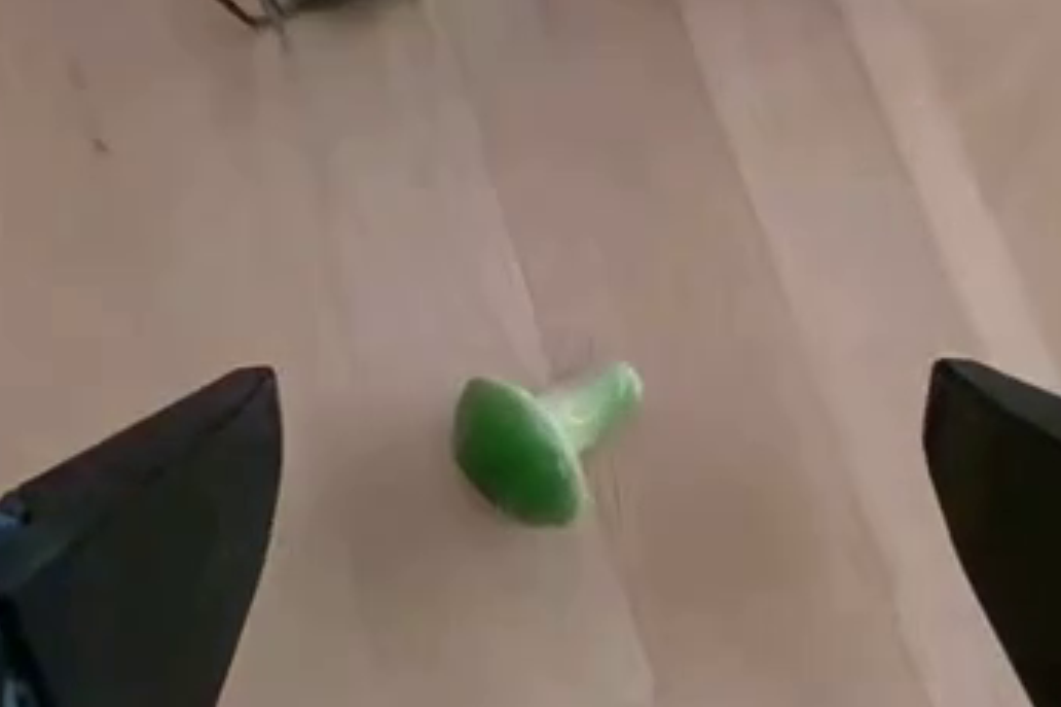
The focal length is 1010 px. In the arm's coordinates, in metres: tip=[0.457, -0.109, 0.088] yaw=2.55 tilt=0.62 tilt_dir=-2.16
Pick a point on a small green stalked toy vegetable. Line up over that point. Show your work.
Small green stalked toy vegetable: pixel (538, 439)
Spot straight below the gripper: (559, 456)
Offset right in the picture: about -0.004 m
Offset up in the picture: about 0.003 m
Picture right, in the arm's axes = (cos(yaw), sin(yaw)) = (cos(2.55), sin(2.55)) = (-0.830, 0.558)
Picture up, in the arm's axes = (-sin(yaw), cos(yaw)) = (-0.558, -0.830)
Move = offset right * picture right + offset up * picture up = -0.004 * (-0.830, 0.558) + 0.003 * (-0.558, -0.830) = (0.002, -0.005) m
Target = tip + move = (0.457, -0.109) + (0.002, -0.005) = (0.459, -0.114) m
Distance to move = sqrt(0.002^2 + (-0.005)^2) = 0.005 m
Lined up already (within 0.02 m)? 0.005 < 0.02, so yes
